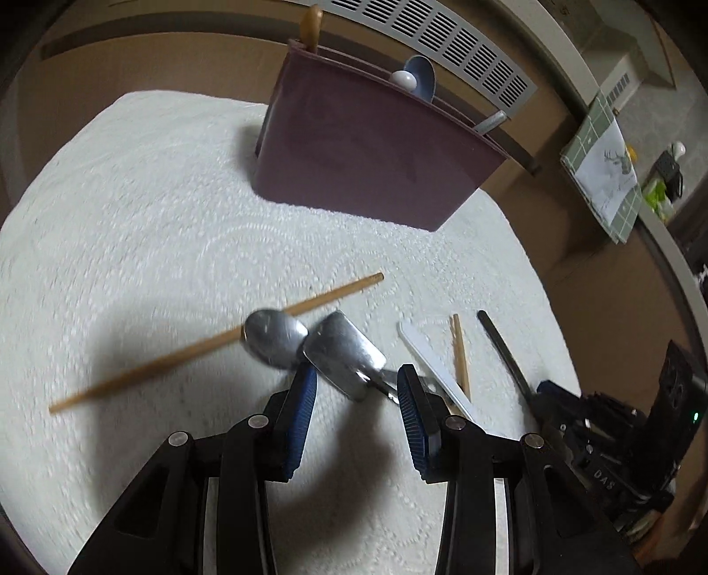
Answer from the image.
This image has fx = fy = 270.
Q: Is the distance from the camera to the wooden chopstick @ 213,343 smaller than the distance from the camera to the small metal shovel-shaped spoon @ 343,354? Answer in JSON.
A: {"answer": true}
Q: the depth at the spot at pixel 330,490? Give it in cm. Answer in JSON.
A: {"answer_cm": 10.0}
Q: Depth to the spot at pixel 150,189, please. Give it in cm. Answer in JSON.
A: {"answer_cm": 13.3}
